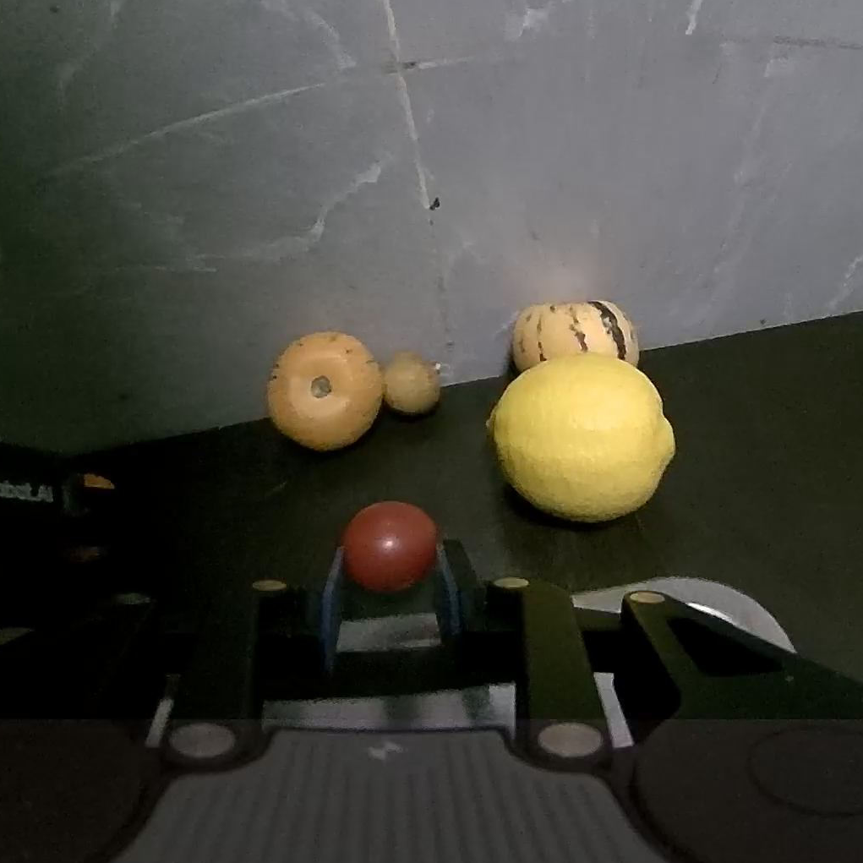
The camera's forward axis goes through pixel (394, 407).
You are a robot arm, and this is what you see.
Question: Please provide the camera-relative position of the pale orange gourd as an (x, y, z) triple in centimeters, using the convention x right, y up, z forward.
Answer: [-2.6, 1.3, 23.8]

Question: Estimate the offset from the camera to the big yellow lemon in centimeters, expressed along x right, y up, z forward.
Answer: [5.4, -0.7, 17.8]

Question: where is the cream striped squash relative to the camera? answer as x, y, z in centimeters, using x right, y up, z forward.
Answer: [6.4, 3.1, 21.6]

